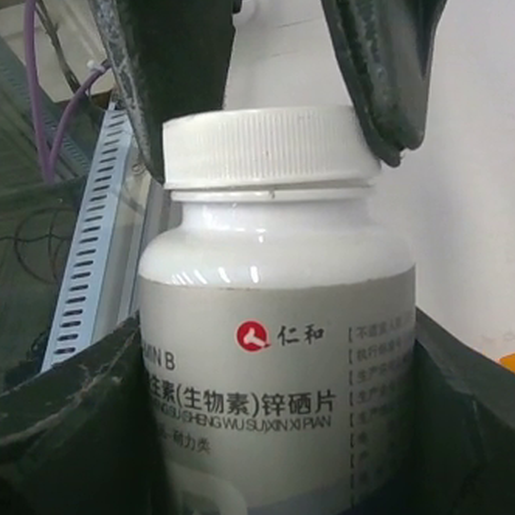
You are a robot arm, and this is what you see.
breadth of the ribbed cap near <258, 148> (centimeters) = 1.1
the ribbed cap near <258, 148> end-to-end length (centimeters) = 3.3
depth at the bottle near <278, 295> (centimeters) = 8.9
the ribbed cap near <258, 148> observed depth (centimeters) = 9.2
